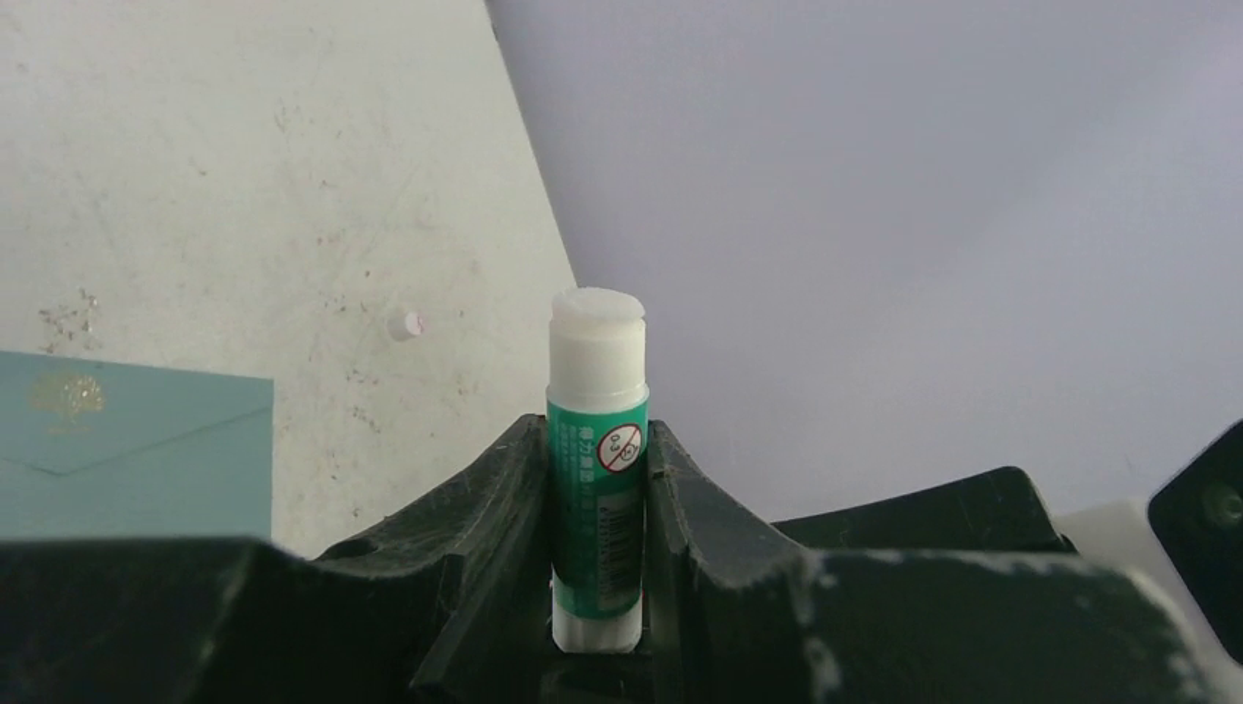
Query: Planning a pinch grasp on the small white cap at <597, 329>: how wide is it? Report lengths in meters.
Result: about 0.017 meters
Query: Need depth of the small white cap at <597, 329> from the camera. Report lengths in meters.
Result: about 0.108 meters
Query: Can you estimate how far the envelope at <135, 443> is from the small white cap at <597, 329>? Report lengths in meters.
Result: about 0.351 meters
